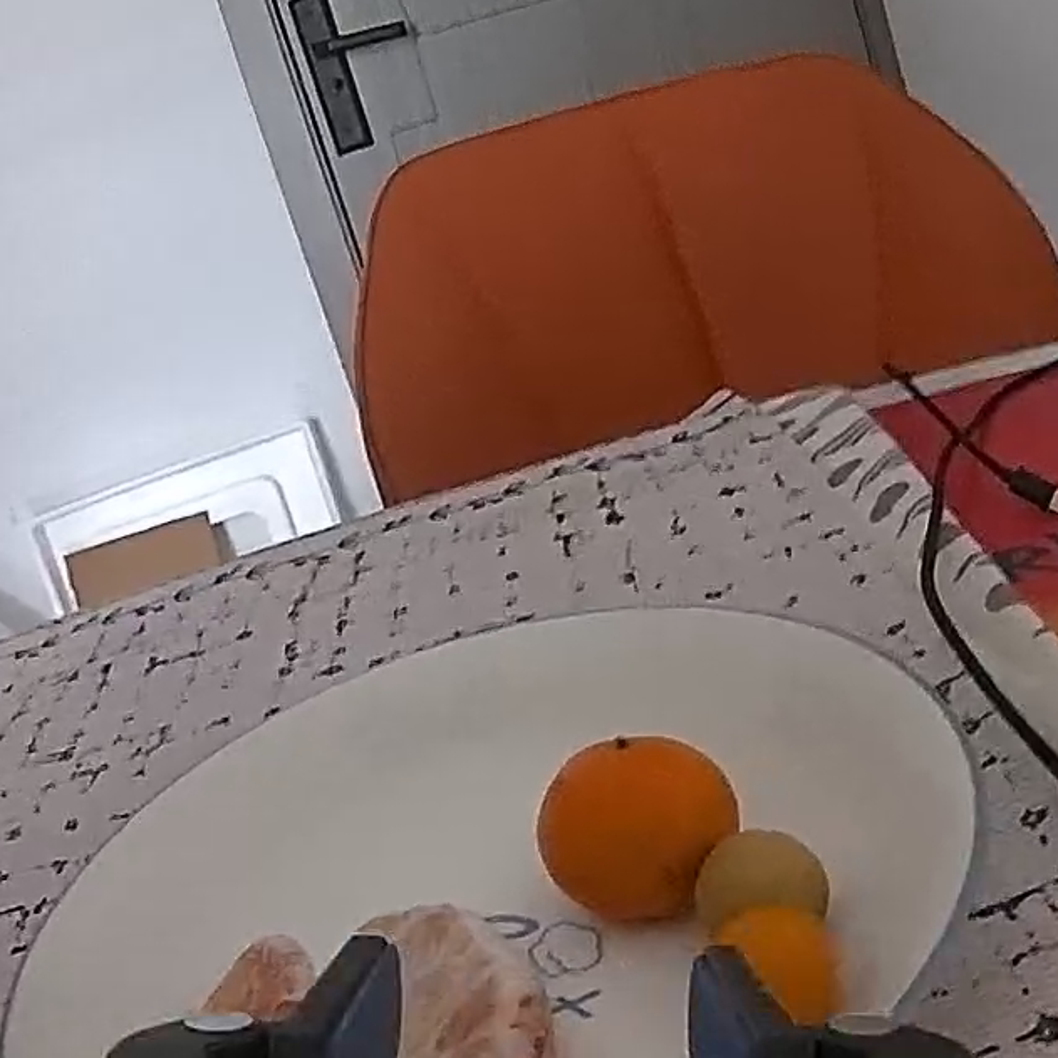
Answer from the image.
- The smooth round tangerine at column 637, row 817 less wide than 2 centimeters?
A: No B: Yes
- A
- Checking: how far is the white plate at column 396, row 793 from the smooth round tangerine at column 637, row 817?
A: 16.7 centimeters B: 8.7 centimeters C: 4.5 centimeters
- B
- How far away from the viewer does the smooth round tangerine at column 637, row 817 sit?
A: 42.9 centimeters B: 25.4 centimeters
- B
